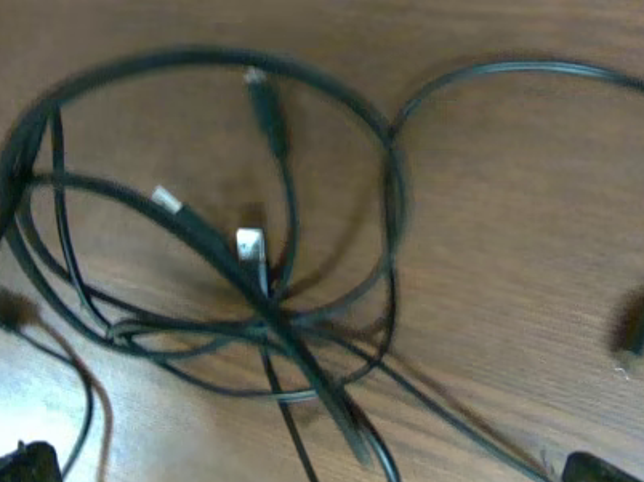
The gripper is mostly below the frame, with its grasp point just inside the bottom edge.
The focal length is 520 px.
Along the tool's pointing axis, how far past the tip is the small plug located at 636,319?
[1] 18 cm [2] 10 cm
=> 2
quick check: the small plug located at 636,319 left or right of the tool tip
[1] right [2] left
=> 1
